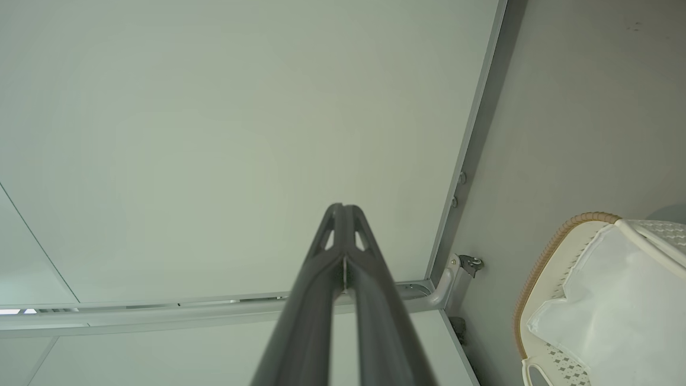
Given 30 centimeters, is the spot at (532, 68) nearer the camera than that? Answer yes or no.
no
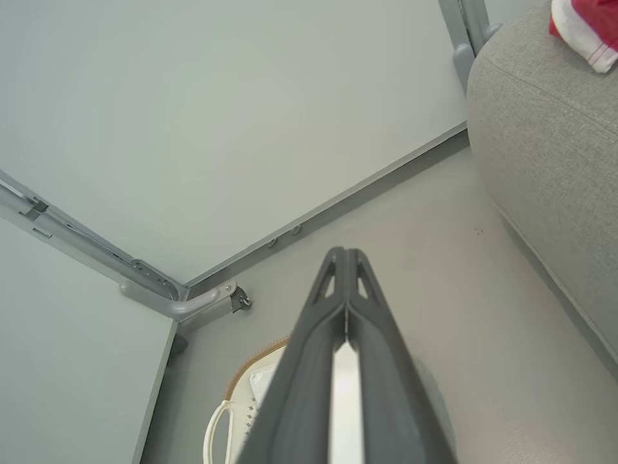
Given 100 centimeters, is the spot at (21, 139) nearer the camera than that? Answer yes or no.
yes
